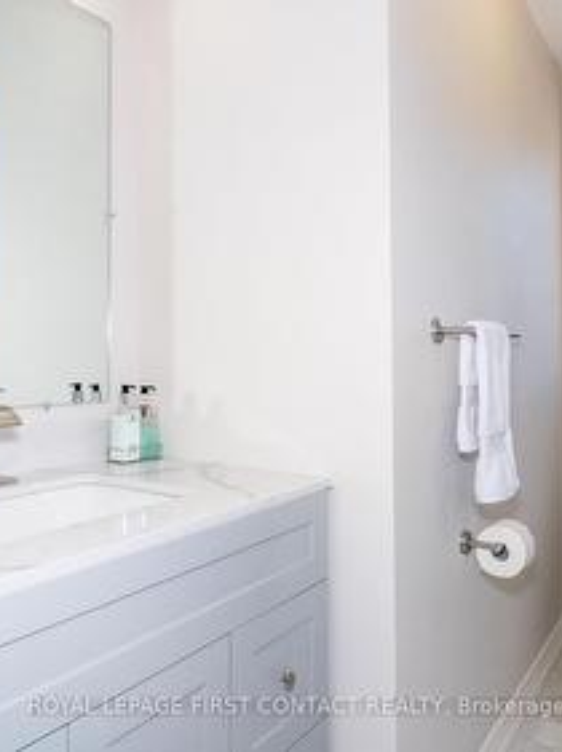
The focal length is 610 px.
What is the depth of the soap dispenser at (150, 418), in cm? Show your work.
Edge pixels: (150, 384), (152, 460)
Actual size ≈ 19.2 cm
Size in the image = √((152 − 150)² + (460 − 384)²) = 76 px
Depth = focal length × actual size ÷ size in the image = 610 × 19.2 ÷ 76 = 154.1 cm
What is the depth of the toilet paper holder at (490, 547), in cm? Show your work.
Edge pixels: (458, 540), (509, 557)
Actual size ≈ 13.4 cm
Size in the image = √((509 − 458)² + (557 − 540)²) = 54 px
Depth = focal length × actual size ÷ size in the image = 610 × 13.4 ÷ 54 = 151.4 cm
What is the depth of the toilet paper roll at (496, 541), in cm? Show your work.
Edge pixels: (473, 552), (536, 552)
Actual size ≈ 15.2 cm
Size in the image = 536 − 473 = 63 px
Depth = focal length × actual size ÷ size in the image = 610 × 15.2 ÷ 63 = 147.2 cm
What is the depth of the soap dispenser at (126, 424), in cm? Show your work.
Edge pixels: (124, 384), (124, 463)
Actual size ≈ 19.0 cm
Size in the image = 463 − 384 = 79 px
Depth = focal length × actual size ÷ size in the image = 610 × 19.0 ÷ 79 = 146.7 cm
